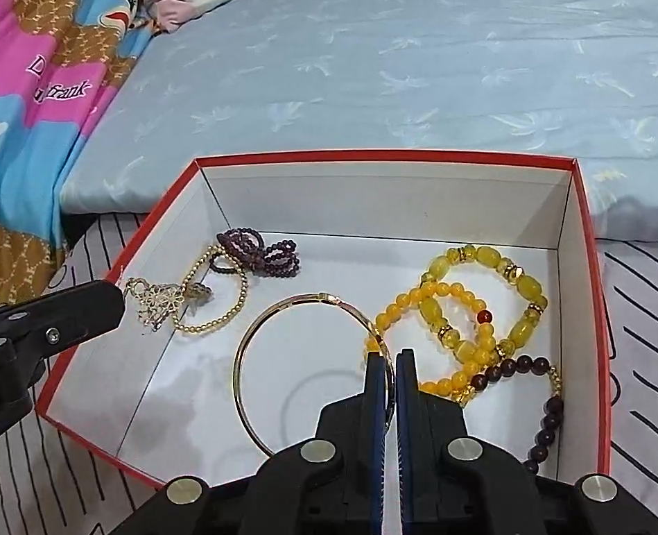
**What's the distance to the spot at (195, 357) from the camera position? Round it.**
around 0.24 metres

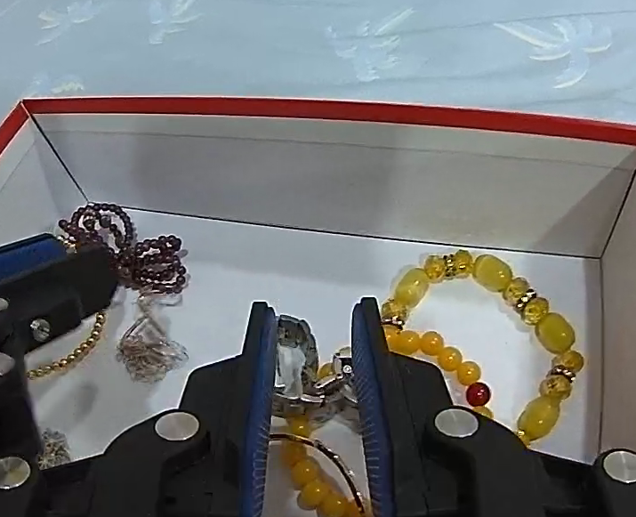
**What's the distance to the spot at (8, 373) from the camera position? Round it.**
around 0.08 metres

